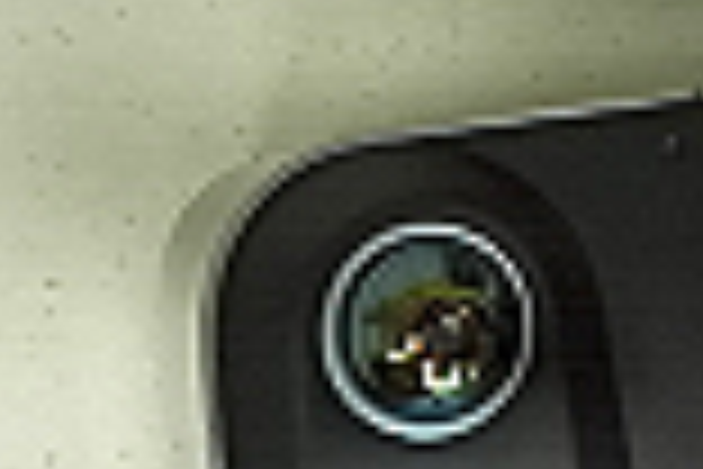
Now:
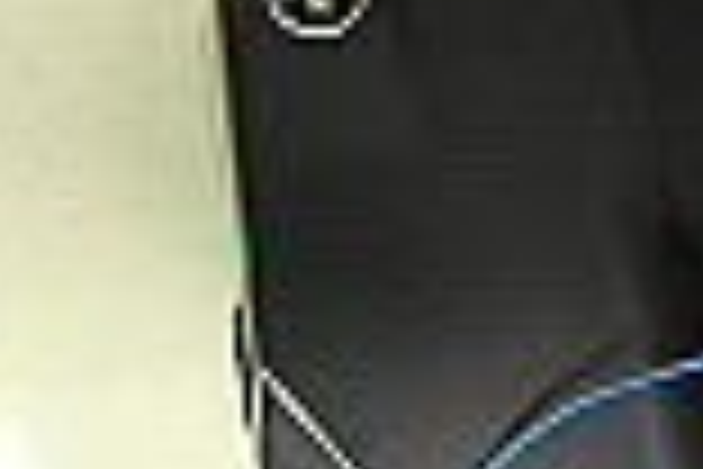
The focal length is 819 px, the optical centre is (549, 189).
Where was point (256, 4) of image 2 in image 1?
[294, 348]
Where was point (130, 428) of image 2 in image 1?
out of view
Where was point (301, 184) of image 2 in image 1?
out of view
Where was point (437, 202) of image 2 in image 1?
out of view
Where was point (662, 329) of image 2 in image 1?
out of view
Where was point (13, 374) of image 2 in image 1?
out of view
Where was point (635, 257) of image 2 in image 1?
out of view
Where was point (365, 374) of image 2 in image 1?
out of view
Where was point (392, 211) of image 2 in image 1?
out of view
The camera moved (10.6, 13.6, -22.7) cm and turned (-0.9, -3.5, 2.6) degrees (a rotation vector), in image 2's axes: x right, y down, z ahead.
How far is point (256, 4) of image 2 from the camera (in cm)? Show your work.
Same point in image 1: (294, 348)
Lens distortion: small
With the camera's turn undone = (294, 348) rotated by (0.9, 3.5, -2.6) degrees = (356, 342)
Shift in y = 342 − 4 = 338 px
Pixels from centre = 342 − 189 = 153 px
Depth = (focal length × move down − pixels from centre × move ahead) / shift = (819 × 13.6 − 153 × (-22.7)) / 338 = (11138.4 − (-3473.1)) / 338 = 14611.5 / 338 = 43.2 cm
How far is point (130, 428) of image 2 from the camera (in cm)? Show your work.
Same point in image 1: out of view, so can't triangulate
Depth by eye ≈ 65.1 cm
